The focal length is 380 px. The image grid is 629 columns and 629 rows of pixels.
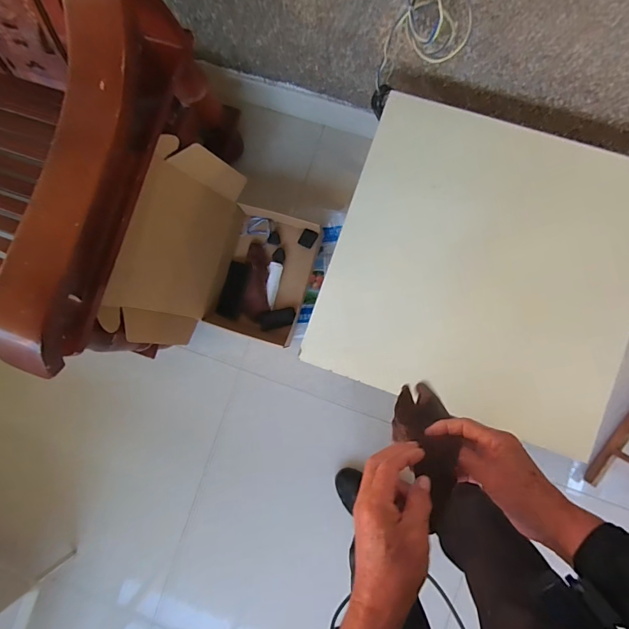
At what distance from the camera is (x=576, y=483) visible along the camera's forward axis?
1.013 metres

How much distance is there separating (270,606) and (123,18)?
1.518 metres

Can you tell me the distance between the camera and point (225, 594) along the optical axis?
1.163 metres

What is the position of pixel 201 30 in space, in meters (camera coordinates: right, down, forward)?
(-0.282, -0.706, 0.945)

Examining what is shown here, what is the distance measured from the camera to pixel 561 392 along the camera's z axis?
2.491 feet

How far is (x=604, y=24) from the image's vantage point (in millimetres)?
605

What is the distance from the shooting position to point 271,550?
1.231 metres

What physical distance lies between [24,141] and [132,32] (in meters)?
0.571

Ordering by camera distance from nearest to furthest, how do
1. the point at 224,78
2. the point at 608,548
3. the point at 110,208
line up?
the point at 608,548, the point at 110,208, the point at 224,78

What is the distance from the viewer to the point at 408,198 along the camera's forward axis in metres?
0.790

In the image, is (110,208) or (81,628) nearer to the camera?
(110,208)

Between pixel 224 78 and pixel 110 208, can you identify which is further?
pixel 224 78

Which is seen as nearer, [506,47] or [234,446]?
[506,47]

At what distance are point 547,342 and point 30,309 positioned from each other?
0.958 m

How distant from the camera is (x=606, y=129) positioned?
820 mm

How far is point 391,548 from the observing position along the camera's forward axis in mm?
333

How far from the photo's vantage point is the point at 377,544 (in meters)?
0.336

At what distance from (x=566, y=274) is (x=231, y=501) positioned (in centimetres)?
112.6

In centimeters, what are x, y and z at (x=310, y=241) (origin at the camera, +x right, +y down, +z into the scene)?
(-1.2, -21.2, 110.1)

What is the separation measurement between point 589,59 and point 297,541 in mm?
1429

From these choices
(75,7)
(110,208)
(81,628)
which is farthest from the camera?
(81,628)

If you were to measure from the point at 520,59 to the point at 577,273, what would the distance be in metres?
0.427

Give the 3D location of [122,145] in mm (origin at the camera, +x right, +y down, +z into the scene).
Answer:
(-342, -302, 677)
